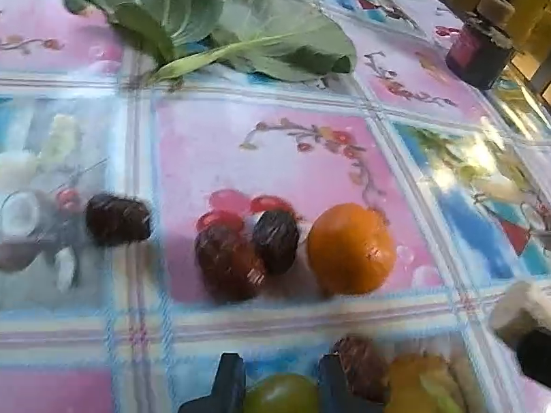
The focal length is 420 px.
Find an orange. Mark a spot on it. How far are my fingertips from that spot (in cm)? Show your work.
Where the fingertips would meet: at (280, 367), depth ≈ 13.1 cm
Orange: at (351, 247), depth ≈ 14.9 cm
Ahead = object depth - fingertip depth = 14.9 - 13.1 = 1.8 cm
Right of the fingertips ≈ 2.6 cm
Down from the fingertips ≈ -3.8 cm
Distance = sqrt(ahead^2 + right^2 + down^2) = sqrt(1.8^2 + 2.6^2 + (-3.8)^2) = 4.9 cm
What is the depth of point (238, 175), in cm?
19.3
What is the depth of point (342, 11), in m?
0.337
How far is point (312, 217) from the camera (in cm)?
19.1
